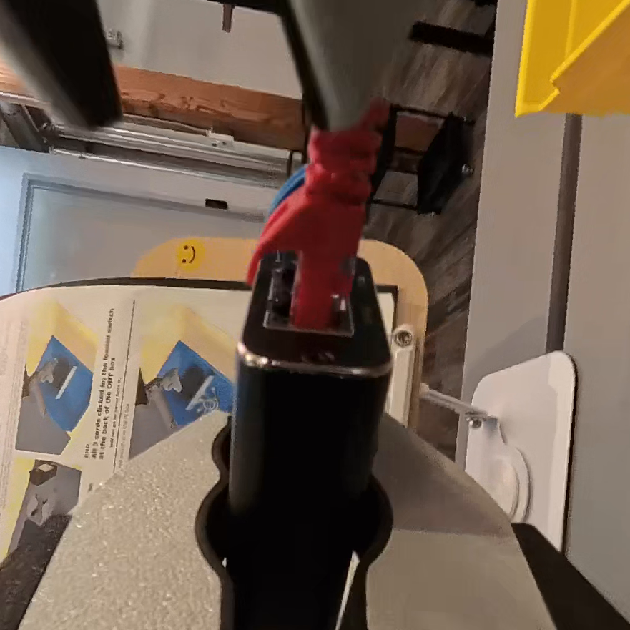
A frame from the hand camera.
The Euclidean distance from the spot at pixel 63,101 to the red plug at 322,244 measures 35 mm.
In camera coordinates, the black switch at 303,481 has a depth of 83 mm.
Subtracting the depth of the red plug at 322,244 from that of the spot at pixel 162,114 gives 3017 mm.
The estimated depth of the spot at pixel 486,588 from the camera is 75 mm.
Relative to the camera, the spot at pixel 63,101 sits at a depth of 73 mm.
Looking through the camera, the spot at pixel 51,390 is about 466 mm away.
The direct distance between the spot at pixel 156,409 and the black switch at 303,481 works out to 374 mm.
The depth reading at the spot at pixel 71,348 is 469 mm.
